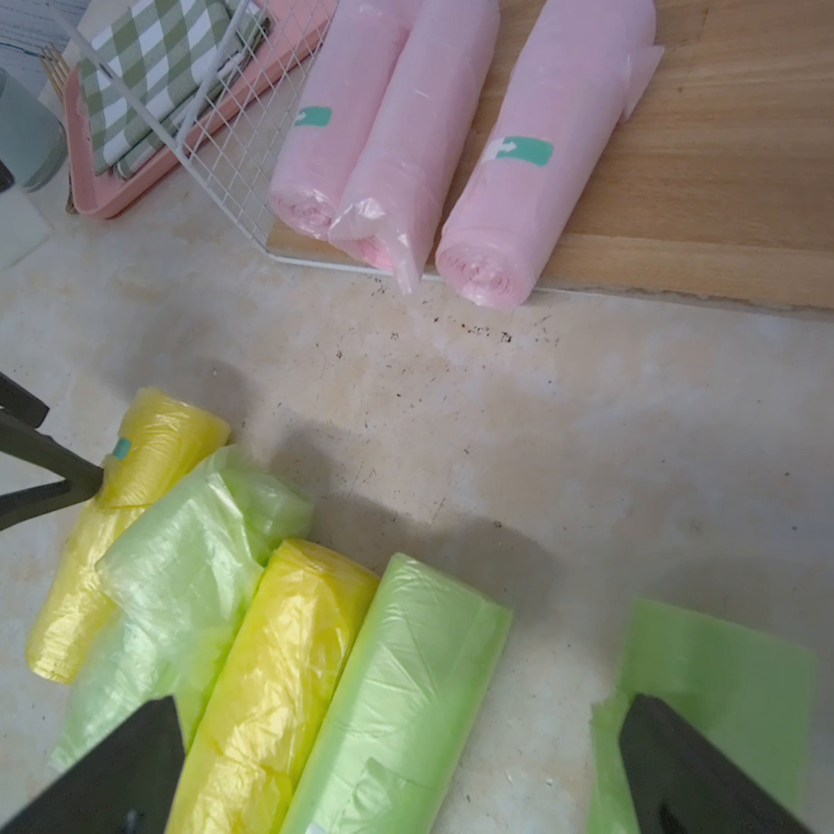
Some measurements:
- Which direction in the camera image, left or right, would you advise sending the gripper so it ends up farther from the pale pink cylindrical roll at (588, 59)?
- Left
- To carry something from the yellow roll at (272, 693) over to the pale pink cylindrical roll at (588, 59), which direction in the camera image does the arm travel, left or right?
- Right
